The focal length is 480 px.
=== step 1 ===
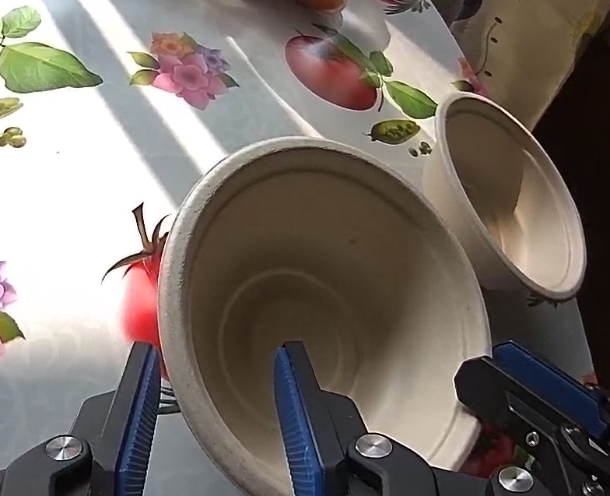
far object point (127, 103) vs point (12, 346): Point (127, 103).
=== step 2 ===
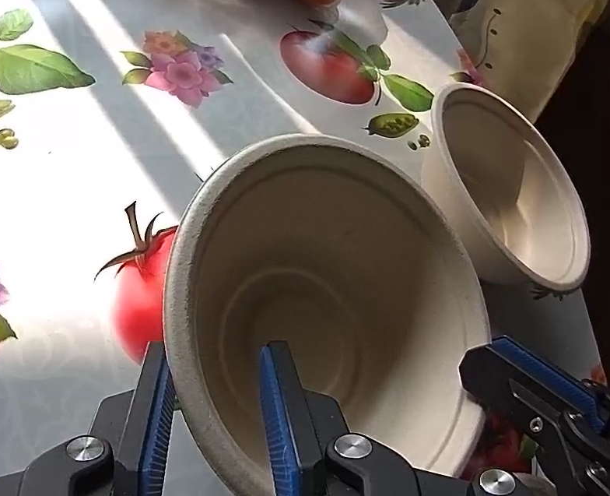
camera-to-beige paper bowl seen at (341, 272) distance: 0.192m.
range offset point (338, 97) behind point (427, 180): 0.037m.
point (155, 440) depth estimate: 0.082m.
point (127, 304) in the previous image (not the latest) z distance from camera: 0.165m.
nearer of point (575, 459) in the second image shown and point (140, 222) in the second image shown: Point (575, 459) in the second image shown.
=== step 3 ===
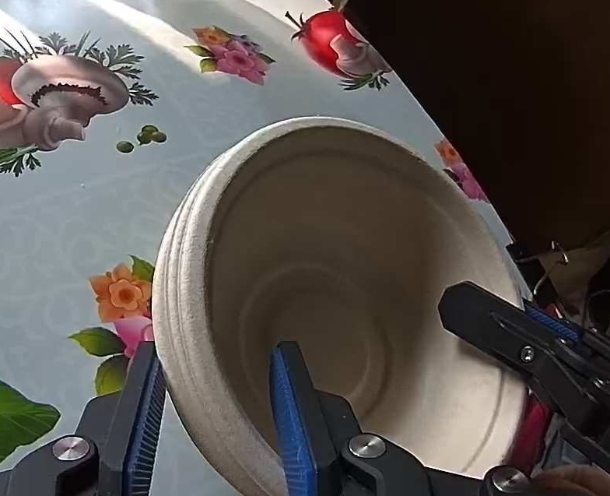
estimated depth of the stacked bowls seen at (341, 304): 0.183m.
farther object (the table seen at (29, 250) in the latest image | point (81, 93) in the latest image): Point (81, 93) in the latest image.
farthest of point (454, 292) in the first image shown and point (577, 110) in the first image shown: Point (577, 110) in the first image shown.
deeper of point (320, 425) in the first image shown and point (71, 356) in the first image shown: Point (71, 356) in the first image shown.
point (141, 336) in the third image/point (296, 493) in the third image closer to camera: Point (296, 493) in the third image.
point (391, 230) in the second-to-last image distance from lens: 0.187m.
